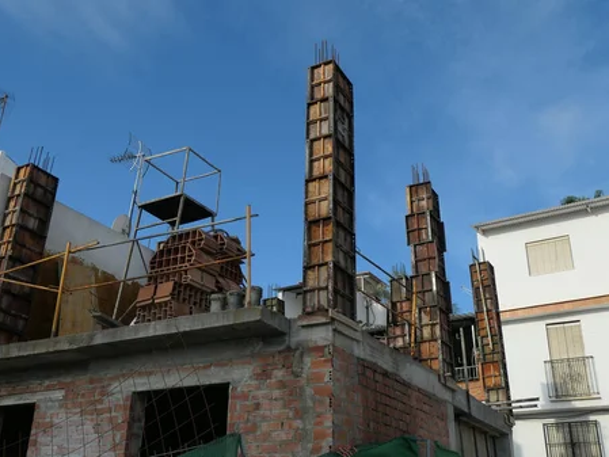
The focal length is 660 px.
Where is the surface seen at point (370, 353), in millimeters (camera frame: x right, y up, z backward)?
(809, -1518, -7961)

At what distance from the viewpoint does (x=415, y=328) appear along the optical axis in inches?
455

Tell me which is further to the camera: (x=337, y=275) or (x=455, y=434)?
(x=455, y=434)

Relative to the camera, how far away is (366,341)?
7.90 meters

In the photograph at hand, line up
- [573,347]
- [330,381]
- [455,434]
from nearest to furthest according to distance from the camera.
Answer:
[330,381]
[455,434]
[573,347]

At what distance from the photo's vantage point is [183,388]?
7.98 metres

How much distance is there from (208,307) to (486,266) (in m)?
8.75

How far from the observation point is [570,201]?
30733 mm

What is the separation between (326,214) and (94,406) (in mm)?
3811

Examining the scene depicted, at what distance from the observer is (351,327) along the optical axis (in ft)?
25.0

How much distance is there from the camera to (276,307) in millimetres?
9019

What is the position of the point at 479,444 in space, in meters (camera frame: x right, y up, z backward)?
(3.17, -3.91, -11.81)

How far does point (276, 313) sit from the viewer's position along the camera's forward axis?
7.21m

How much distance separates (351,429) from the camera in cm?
706

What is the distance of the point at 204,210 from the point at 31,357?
4.77 metres

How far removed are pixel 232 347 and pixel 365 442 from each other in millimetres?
1848

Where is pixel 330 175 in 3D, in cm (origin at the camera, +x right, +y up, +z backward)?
(33, 68, -844)

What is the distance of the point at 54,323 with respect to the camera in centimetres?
923

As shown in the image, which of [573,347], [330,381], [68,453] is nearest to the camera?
[330,381]

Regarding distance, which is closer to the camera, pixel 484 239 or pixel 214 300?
pixel 214 300

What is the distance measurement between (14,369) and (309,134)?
5352 millimetres

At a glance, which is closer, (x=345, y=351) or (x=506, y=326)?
(x=345, y=351)

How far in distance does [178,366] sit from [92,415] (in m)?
1.37
